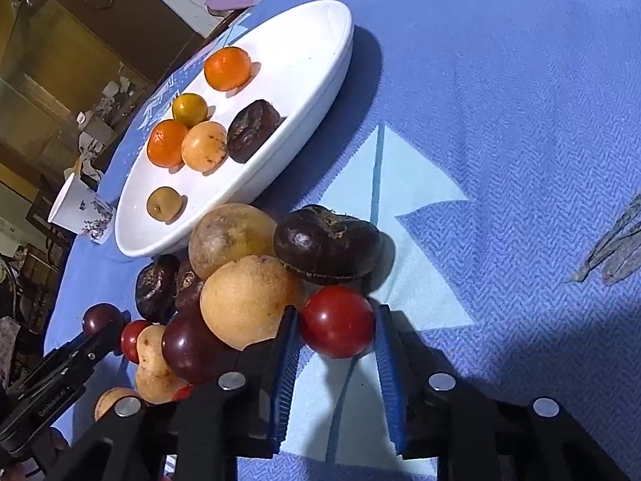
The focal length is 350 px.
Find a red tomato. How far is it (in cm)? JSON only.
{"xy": [338, 319], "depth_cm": 11.4}
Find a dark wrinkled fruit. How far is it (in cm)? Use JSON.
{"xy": [328, 243], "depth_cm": 12.2}
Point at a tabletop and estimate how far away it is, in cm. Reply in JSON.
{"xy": [534, 124], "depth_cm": 13.0}
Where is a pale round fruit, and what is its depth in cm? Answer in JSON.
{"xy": [248, 300], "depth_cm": 12.2}
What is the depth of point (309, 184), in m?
0.192
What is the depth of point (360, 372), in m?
0.123
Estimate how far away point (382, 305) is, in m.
0.123
